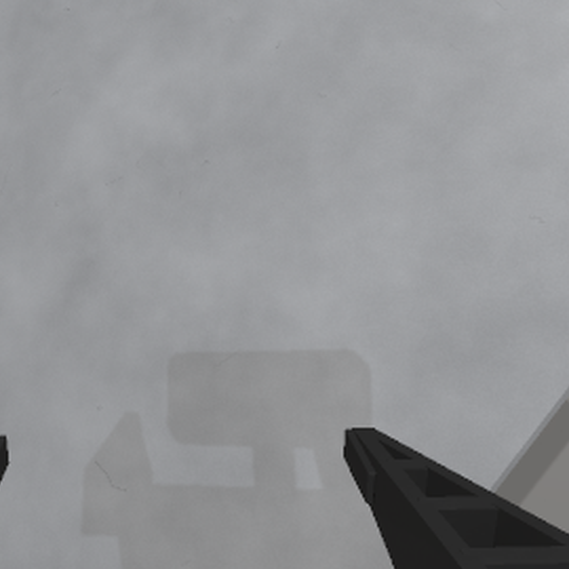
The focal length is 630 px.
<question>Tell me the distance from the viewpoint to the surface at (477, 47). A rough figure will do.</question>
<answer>about 27 cm</answer>
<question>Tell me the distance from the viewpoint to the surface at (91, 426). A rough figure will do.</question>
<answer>about 28 cm</answer>
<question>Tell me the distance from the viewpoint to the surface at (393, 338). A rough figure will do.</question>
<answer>about 26 cm</answer>
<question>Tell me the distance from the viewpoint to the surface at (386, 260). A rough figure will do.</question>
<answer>about 26 cm</answer>
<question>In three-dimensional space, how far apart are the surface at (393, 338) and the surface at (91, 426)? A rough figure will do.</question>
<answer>about 14 cm</answer>
